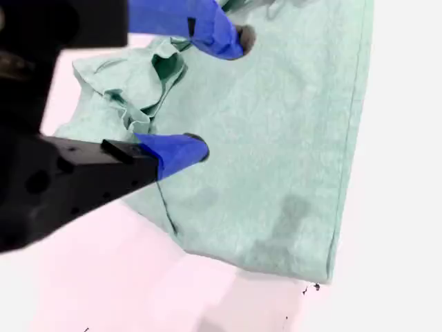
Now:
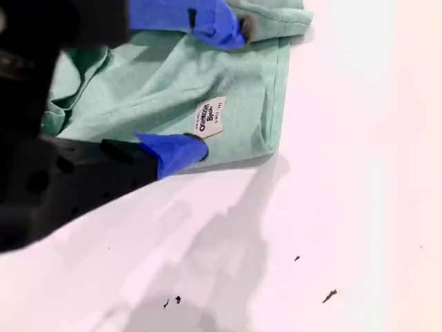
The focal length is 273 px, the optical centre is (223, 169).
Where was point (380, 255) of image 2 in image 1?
out of view
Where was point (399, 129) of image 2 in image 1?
out of view
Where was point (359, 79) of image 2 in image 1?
out of view
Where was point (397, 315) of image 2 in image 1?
out of view
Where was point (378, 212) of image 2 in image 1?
out of view
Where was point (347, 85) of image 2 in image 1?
out of view
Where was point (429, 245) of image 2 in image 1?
out of view
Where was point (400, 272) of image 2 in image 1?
out of view
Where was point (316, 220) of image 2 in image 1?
out of view
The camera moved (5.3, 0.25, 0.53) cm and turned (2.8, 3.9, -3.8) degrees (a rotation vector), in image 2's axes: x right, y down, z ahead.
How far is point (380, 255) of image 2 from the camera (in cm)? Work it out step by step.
In image 1: out of view, so can't triangulate
Depth ≈ 9.8 cm
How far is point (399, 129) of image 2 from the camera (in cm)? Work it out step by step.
In image 1: out of view, so can't triangulate
Depth ≈ 10.8 cm
